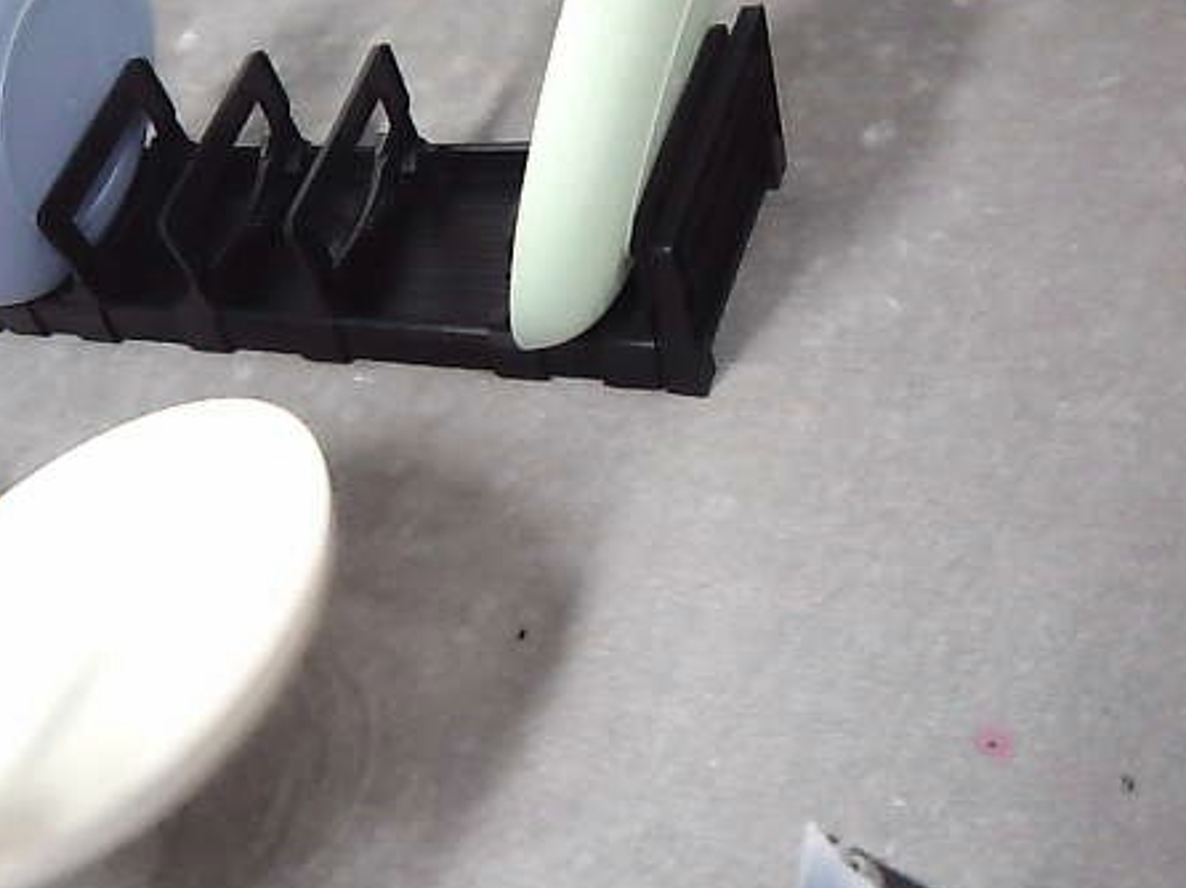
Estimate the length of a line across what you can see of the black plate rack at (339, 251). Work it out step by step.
Real size ≈ 12.8 cm
Edges: (354, 356), (382, 46)
Apparent size = √((382 − 354)² + (356 − 46)²) = 311 px
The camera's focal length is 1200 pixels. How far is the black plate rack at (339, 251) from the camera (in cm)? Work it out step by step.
Distance = focal length × real size / apparent size = 1200 × 12.8 / 311 = 49.4 cm
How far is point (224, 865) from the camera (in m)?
0.439
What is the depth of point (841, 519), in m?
0.418
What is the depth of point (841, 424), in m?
0.435
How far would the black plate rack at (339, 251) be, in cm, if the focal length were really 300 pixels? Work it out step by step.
Distance = focal length × real size / apparent size = 300 × 12.8 / 311 = 12.3 cm
